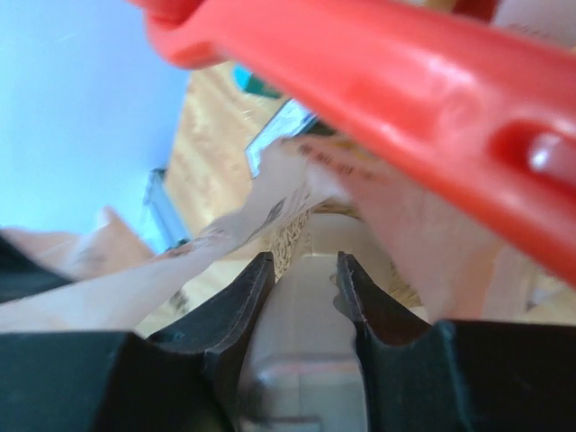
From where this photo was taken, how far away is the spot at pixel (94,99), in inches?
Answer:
~26.1 in
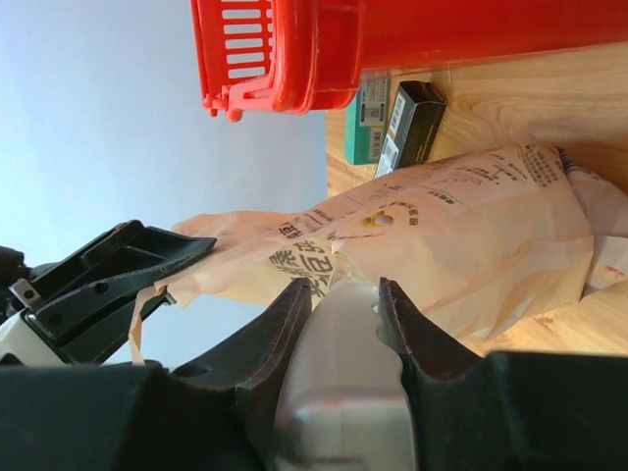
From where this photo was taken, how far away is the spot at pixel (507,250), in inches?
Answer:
~9.3 in
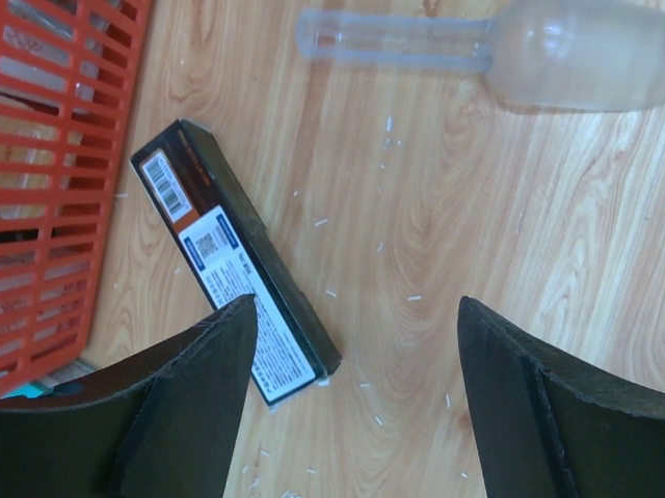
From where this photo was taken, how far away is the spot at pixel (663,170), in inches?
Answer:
~9.6 in
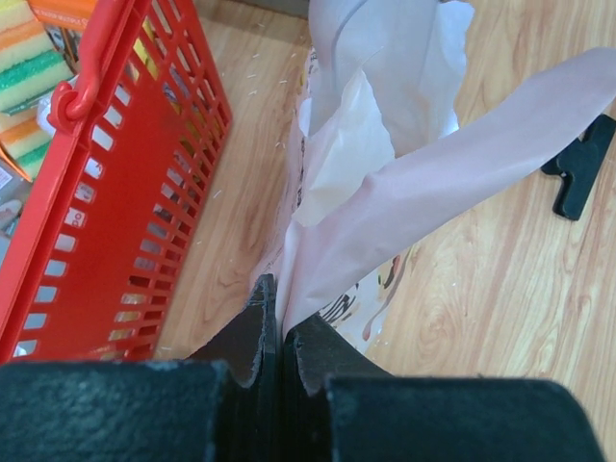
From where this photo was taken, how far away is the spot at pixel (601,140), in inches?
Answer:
~15.1 in
